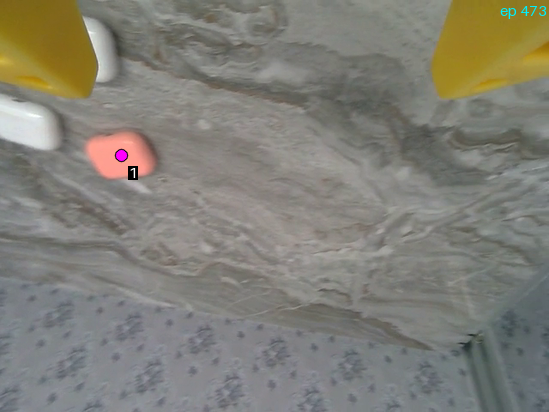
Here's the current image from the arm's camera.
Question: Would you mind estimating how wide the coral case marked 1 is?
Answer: 60 millimeters or so.

